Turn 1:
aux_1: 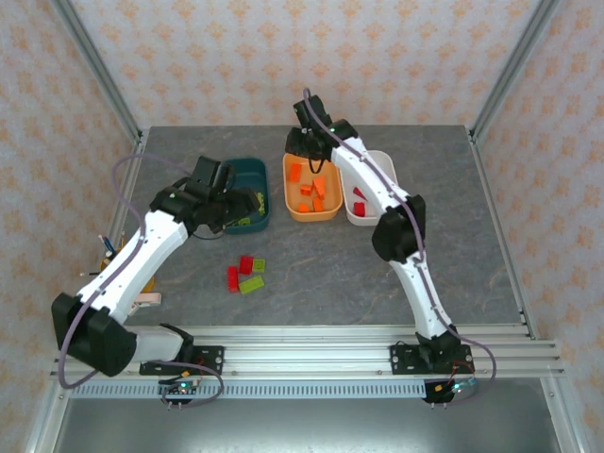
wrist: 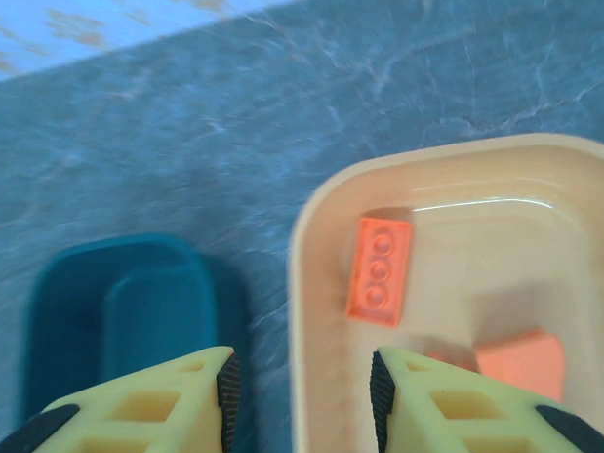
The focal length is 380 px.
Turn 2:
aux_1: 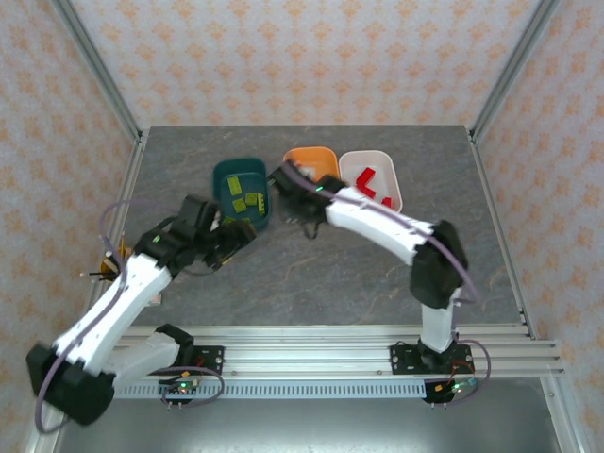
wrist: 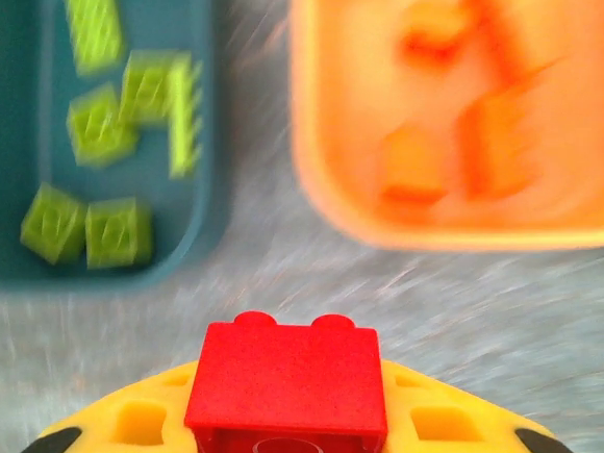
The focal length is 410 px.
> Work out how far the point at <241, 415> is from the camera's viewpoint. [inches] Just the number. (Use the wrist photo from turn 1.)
10.0
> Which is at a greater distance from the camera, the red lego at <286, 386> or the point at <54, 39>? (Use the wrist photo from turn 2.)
point at <54, 39>
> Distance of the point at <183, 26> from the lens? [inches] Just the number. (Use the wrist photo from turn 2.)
10.6
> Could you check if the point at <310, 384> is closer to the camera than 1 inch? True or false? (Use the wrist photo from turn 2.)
false
